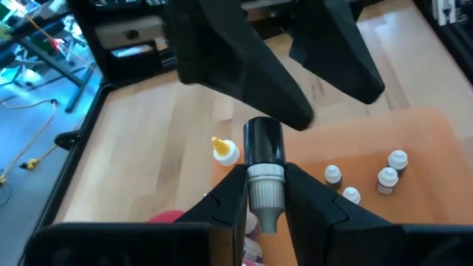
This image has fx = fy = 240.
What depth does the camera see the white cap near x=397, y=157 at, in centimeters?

The camera is 24.8 cm from the white cap near x=397, y=157.

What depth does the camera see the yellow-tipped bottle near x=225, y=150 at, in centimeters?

The camera is 26.7 cm from the yellow-tipped bottle near x=225, y=150.

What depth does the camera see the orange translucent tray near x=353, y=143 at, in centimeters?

The camera is 32.1 cm from the orange translucent tray near x=353, y=143.

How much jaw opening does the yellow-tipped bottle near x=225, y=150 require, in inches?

1.1 in, roughly.

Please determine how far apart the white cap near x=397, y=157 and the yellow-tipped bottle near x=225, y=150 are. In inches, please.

It comes to 7.2 in.

